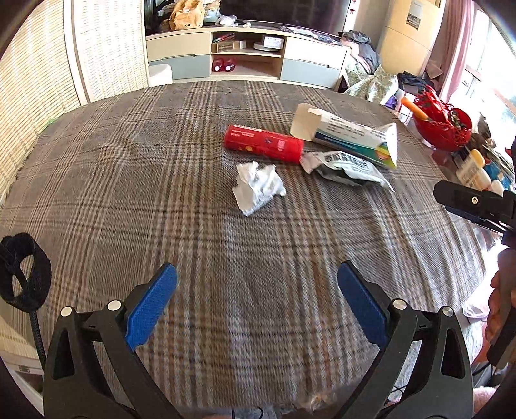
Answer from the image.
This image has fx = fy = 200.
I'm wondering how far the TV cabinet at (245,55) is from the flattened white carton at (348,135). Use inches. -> Best guess: 57.1 inches.
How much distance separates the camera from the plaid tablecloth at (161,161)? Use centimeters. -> It's 21.5 centimeters away.
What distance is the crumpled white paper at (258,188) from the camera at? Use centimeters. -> Approximately 16.9 centimeters.
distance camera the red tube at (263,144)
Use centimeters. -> Approximately 21.9 centimeters.
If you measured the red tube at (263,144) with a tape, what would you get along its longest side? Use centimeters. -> 9.3 centimeters end to end.
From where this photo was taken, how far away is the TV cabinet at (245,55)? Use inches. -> Estimated at 46.6 inches.
